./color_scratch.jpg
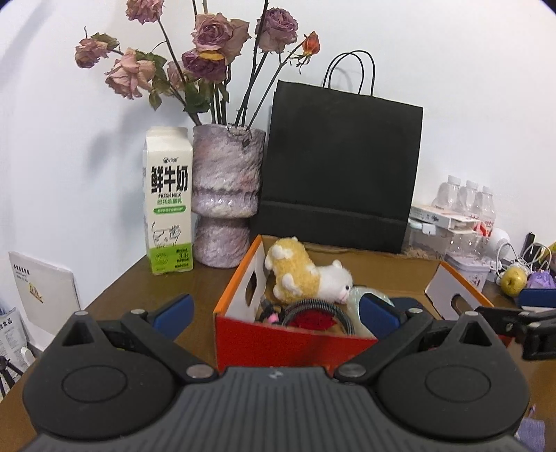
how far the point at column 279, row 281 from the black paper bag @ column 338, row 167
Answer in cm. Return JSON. {"result_cm": 19.9}
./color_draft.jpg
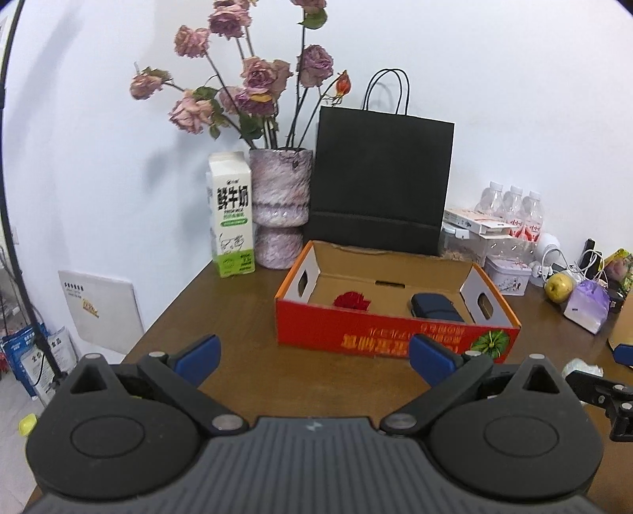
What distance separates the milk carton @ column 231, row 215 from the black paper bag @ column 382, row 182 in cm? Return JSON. {"result_cm": 27.7}
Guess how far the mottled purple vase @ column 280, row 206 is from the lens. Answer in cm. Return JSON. {"result_cm": 52.8}
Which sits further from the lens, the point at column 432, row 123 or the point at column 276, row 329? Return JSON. {"result": "point at column 432, row 123"}
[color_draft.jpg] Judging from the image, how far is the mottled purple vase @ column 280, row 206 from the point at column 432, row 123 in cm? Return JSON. {"result_cm": 31.7}
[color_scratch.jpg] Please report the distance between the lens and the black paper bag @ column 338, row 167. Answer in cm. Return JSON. {"result_cm": 39.0}
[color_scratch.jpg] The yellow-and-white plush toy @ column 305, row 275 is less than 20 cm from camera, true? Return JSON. {"result": false}
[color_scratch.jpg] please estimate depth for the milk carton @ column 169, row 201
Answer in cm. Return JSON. {"result_cm": 36.2}
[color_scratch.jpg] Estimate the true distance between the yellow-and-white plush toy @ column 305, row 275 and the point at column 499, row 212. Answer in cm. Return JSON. {"result_cm": 59.7}
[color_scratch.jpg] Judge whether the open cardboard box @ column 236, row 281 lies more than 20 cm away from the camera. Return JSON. {"result": true}
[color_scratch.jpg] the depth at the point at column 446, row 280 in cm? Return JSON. {"result_cm": 35.6}
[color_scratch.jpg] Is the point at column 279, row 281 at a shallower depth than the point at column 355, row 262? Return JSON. {"result": true}
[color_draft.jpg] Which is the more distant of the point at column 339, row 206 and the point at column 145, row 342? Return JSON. {"result": "point at column 339, row 206"}
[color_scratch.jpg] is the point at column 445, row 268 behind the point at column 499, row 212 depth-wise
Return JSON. {"result": false}
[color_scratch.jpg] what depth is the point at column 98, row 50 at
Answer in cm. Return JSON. {"result_cm": 26.8}
